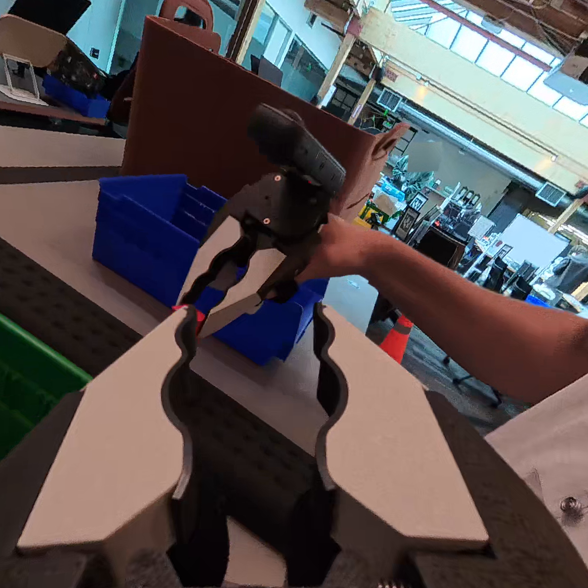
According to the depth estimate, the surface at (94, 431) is 3 inches from the camera.
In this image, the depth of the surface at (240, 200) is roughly 14 inches.
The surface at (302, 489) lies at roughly 13 inches from the camera.
